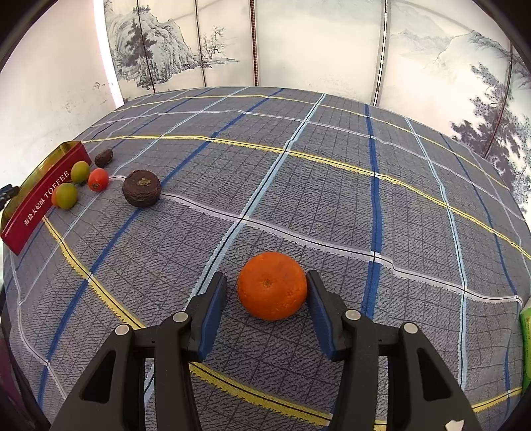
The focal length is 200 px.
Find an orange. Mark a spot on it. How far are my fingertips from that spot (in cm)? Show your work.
Where the fingertips would meet: pixel (265, 282), depth ≈ 12.9 cm
Orange: pixel (271, 281), depth ≈ 9.8 cm
Forward = object depth - fingertip depth = 9.8 - 12.9 = -3.1 cm
Right of the fingertips ≈ 0.3 cm
Down from the fingertips ≈ -0.9 cm
Total distance = √(forward² + right² + down²) = √((-3.1)² + 0.3² + (-0.9)²) = 3.2 cm
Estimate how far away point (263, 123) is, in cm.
27.7
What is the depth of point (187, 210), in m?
0.17
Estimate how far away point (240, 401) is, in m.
0.08
